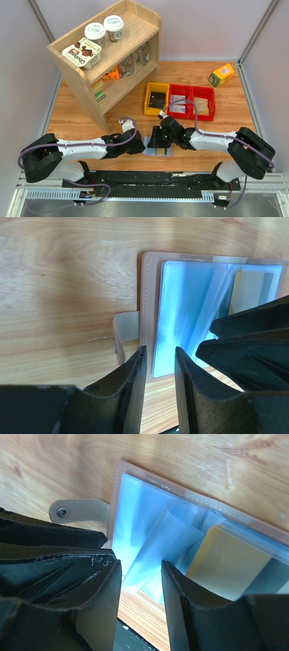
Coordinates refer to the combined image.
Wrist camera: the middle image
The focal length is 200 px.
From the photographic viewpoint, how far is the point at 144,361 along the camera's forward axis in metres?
0.119

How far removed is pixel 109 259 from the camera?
12.7 cm

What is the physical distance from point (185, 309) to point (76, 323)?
3.22 inches

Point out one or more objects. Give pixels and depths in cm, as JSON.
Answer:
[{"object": "card holder", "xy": [178, 321], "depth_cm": 15.8}]

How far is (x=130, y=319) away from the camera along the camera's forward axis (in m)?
0.144

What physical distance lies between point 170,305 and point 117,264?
1.95 inches

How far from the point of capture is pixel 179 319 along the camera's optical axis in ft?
0.516

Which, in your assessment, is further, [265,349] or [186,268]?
[186,268]

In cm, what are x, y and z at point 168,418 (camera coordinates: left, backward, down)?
(-2.5, -19.7, 9.6)

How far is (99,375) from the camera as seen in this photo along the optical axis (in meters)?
0.151

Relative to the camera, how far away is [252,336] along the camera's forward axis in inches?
4.47

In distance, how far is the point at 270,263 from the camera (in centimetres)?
18.4

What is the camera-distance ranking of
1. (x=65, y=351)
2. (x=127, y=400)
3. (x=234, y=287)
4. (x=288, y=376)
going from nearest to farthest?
(x=127, y=400) → (x=288, y=376) → (x=65, y=351) → (x=234, y=287)

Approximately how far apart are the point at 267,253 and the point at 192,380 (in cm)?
16.6

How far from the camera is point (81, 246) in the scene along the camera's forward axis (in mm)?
118

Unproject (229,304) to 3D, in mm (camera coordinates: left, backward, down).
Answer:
(-78, -173, -20)

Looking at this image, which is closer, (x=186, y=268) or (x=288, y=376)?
(x=288, y=376)

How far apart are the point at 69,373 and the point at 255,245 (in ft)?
0.618
